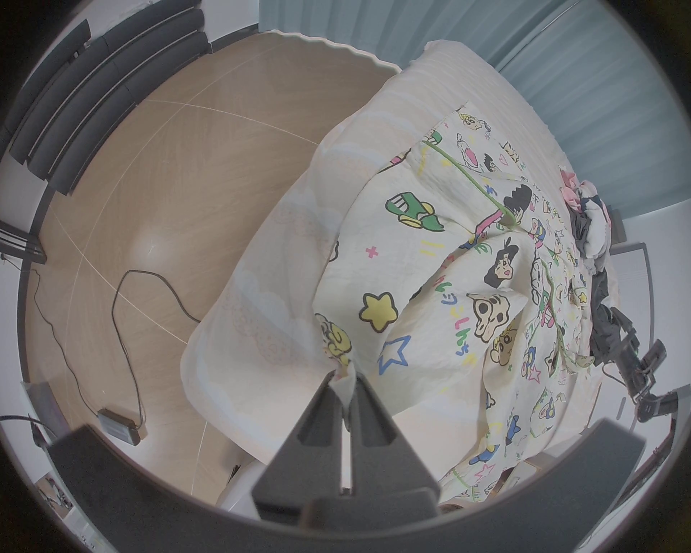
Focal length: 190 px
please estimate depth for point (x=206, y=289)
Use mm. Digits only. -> 467
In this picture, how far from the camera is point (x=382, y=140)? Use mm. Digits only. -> 160
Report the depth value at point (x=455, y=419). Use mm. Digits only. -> 129
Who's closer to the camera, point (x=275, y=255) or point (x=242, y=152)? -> point (x=275, y=255)
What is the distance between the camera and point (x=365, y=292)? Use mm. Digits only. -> 104
